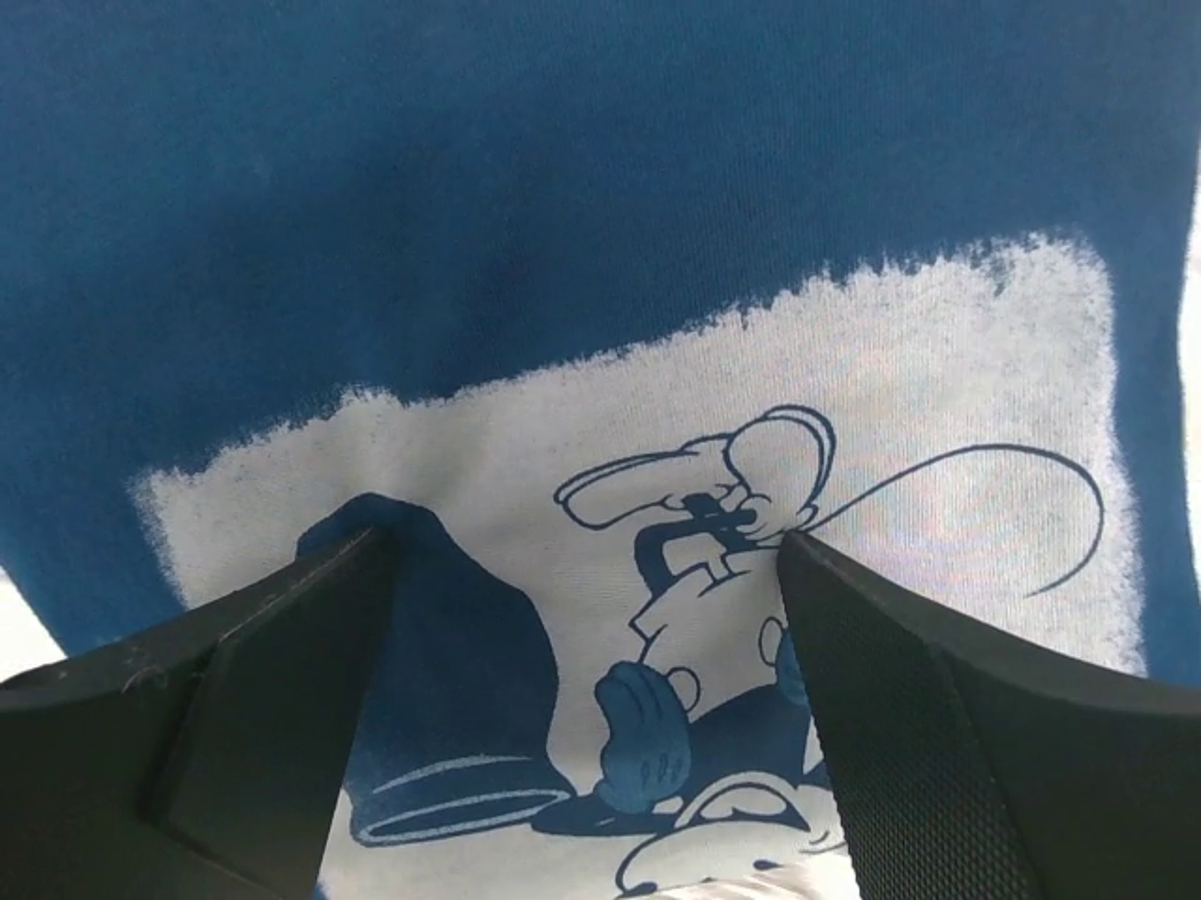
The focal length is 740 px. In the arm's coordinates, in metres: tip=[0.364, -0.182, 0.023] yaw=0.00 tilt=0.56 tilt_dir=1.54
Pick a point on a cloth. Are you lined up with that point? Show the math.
Cloth: pixel (593, 299)
Where the gripper would land: (578, 545)
Gap right in the image ~ 0.003 m
Gap up in the image ~ 0.050 m
Image right, in the arm's axes = (cos(yaw), sin(yaw)) = (cos(0.00), sin(0.00)) = (1.000, 0.000)
Image up, in the arm's axes = (-sin(yaw), cos(yaw)) = (0.000, 1.000)
Move = gap right * image right + gap up * image up = 0.003 * (1.000, 0.000) + 0.050 * (0.000, 1.000) = (0.003, 0.050) m
Goal = tip + move = (0.364, -0.182) + (0.003, 0.050) = (0.367, -0.132) m
Distance to move = sqrt(0.003**2 + 0.050**2) = 0.050 m
Lined up (within 0.02 m)? 0.050 >= 0.02, so no
